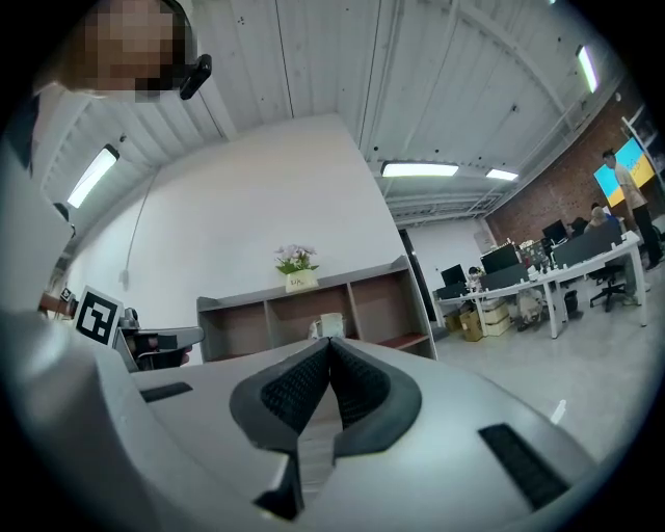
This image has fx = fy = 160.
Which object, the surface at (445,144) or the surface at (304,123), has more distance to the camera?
Probably the surface at (445,144).
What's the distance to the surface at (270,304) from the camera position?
Roughly 1.9 feet from the viewpoint.
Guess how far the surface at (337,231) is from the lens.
2.5 feet.
